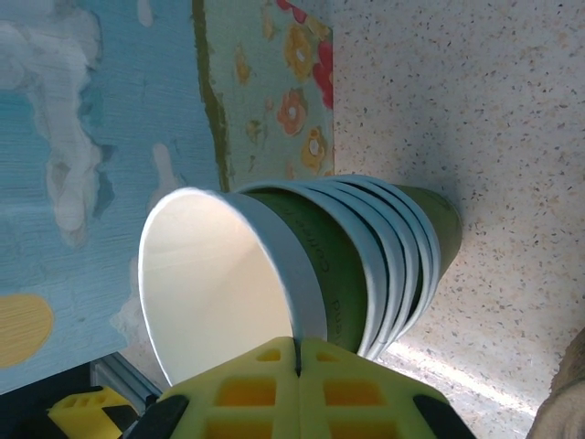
what depth is the top cup @ (x=220, y=275) at
=> I'd say 16.2 cm.
In terms of distance to the camera, which is greater: the surface at (x=415, y=94) or the surface at (x=416, y=314)?
=> I'd go with the surface at (x=415, y=94).
So how far is the surface at (x=300, y=386) from the top cup @ (x=220, y=275)?
=> Roughly 10.3 cm.
Give me the range from the camera to the surface at (x=473, y=416).
=> Roughly 26.7 cm from the viewpoint.
How far is the surface at (x=529, y=420) located from the surface at (x=416, y=314)?
=> About 16.5 cm apart.
